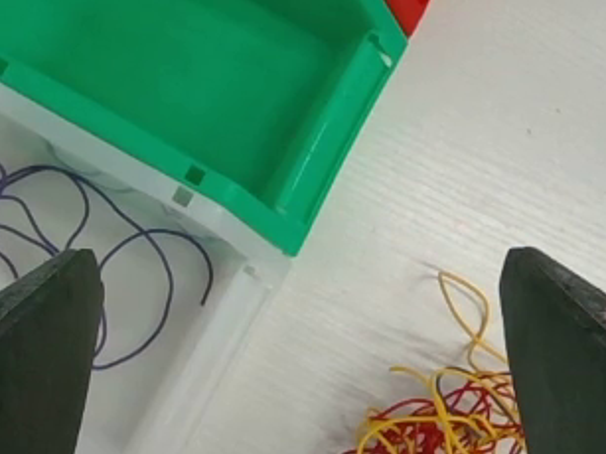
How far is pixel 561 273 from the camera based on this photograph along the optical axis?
0.12m

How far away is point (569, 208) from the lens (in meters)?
0.45

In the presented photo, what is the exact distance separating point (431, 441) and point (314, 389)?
0.207 feet

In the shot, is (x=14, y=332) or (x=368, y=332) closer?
(x=14, y=332)

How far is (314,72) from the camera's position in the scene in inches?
16.95

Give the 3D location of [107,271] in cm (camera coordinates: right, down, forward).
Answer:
(-9.2, 2.0, 40.6)

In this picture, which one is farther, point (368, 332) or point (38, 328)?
point (368, 332)

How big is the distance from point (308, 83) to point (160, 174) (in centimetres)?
12.0

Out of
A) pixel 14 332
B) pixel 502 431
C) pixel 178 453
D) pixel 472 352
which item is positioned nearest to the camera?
pixel 14 332

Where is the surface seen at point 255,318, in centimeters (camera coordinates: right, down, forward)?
(-2.1, 4.0, 38.7)

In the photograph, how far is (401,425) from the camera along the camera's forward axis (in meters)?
0.39

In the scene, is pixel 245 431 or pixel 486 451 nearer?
pixel 486 451

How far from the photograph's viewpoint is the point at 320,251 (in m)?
0.43

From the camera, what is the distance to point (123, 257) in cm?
40.7

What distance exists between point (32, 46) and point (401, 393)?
248 millimetres

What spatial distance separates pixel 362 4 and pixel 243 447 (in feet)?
0.70

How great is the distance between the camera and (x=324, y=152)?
391 millimetres

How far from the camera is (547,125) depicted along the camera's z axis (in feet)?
1.48

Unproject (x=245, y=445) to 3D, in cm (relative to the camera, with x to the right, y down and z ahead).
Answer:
(-2.7, 10.2, 41.2)

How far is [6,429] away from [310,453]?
0.33 m

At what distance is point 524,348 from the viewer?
0.436ft

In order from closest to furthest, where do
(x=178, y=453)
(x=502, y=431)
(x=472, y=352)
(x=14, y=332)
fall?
(x=14, y=332) → (x=178, y=453) → (x=502, y=431) → (x=472, y=352)

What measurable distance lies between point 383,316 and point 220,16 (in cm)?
17.2
